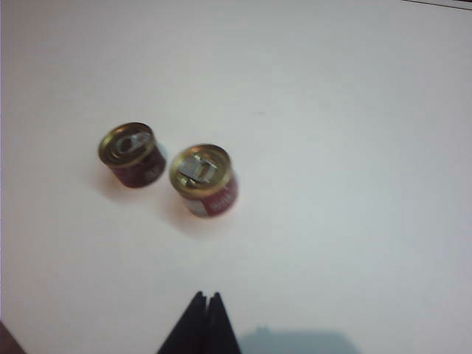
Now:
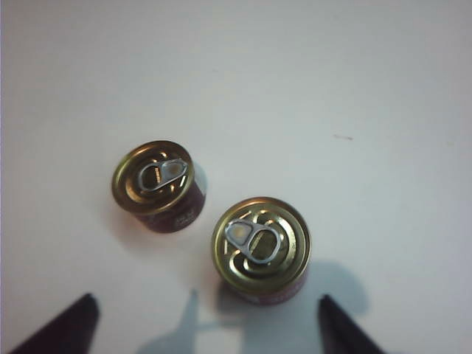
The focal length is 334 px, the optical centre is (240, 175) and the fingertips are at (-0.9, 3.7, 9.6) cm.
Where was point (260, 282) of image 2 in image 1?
[202, 192]
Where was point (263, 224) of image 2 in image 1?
[203, 161]
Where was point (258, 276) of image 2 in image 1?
[200, 189]
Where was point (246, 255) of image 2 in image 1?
[193, 178]
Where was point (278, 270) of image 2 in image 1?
[213, 183]
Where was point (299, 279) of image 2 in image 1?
[227, 188]
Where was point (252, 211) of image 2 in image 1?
[197, 155]
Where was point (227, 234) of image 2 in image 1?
[180, 168]
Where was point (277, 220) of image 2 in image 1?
[213, 158]
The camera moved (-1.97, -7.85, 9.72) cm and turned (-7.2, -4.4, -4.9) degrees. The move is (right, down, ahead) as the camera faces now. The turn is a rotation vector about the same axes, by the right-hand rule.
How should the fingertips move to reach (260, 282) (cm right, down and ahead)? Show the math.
Match in image 1: (202, 192)
Lens distortion: small
Without the rotation = (202, 192) rotated by (7.2, 4.4, 4.9) degrees = (228, 148)
Parallax in y = 148 - 282 = -134 px
Pixels from centre = 148 - 175 = -27 px
Depth = (focal length × move down - pixels from centre × move ahead) / parallax = (334 × (-7.85) - (-27) × 9.72) / (-134) = (-2621.9 - (-262.44)) / (-134) = -2359.46 / (-134) = 17.6 cm
Right of the camera = (x - centre x) × depth / focal length = (260 - 240) × 17.6 / 334 = 1.1 cm
Down from the camera = (y - centre y) × depth / focal length = (282 - 175) × 17.6 / 334 = 5.6 cm
From the fingertips = (right, down, depth) - fingertips = (1.1, 5.6, 17.6) - (-0.9, 3.7, 9.6) = (2.0, 1.9, 8.0) cm
Between the fingers? no
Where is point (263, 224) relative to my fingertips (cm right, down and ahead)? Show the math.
Match in image 1: (203, 161)
Lens distortion: small
Without the rotation = (203, 161) rotated by (7.2, 4.4, 4.9) degrees = (232, 117)
Parallax in y = 117 - 224 = -107 px
Pixels from centre = 117 - 175 = -58 px
Depth = (focal length × move down - pixels from centre × move ahead) / parallax = (334 × (-7.85) - (-58) × 9.72) / (-107) = (-2621.9 - (-563.76)) / (-107) = -2058.14 / (-107) = 19.2 cm
Right of the camera = (x - centre x) × depth / focal length = (263 - 240) × 19.2 / 334 = 1.3 cm
Down from the camera = (y - centre y) × depth / focal length = (224 - 175) × 19.2 / 334 = 2.8 cm
From the fingertips = (right, down, depth) - fingertips = (1.3, 2.8, 19.2) - (-0.9, 3.7, 9.6) = (2.2, -0.9, 9.6) cm
Between the fingers? no
